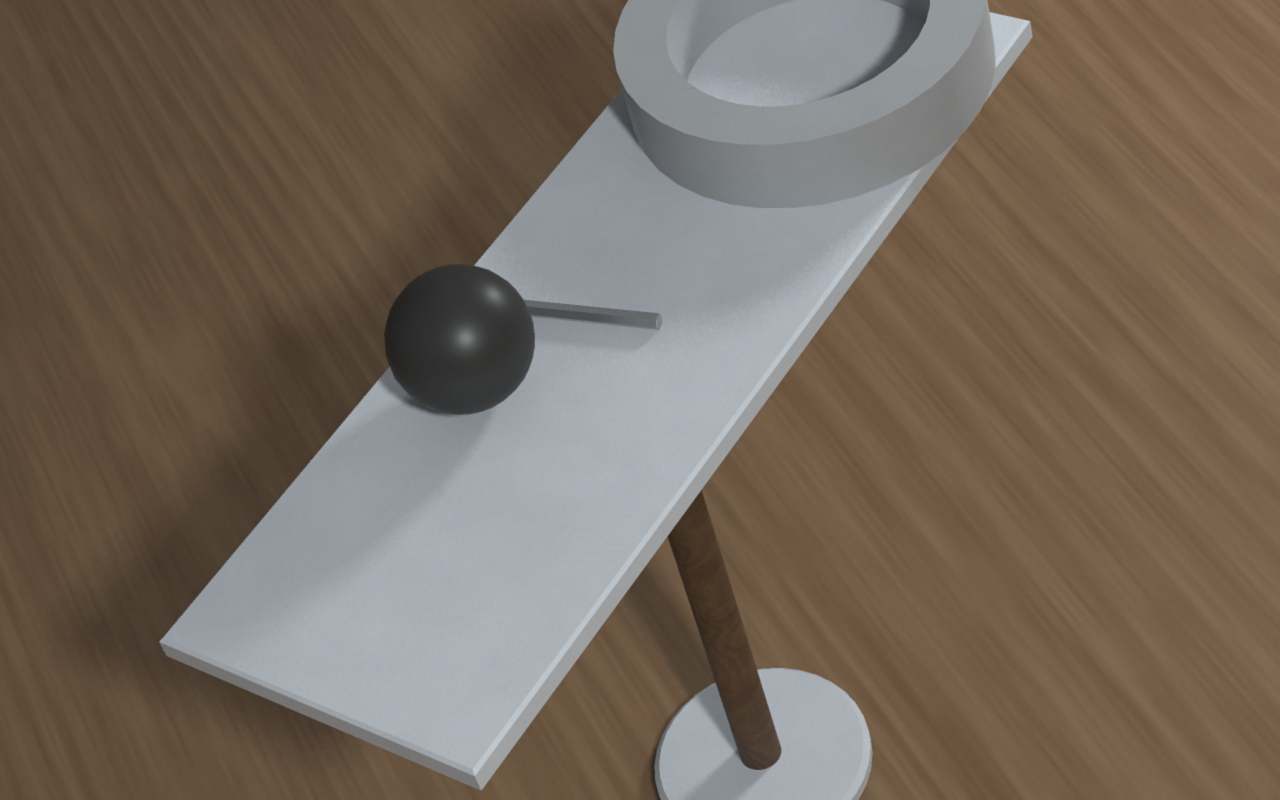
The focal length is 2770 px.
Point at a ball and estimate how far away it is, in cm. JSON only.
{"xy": [459, 339], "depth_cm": 71.2}
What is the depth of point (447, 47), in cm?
120.5
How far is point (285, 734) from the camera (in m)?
0.962
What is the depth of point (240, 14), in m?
1.255
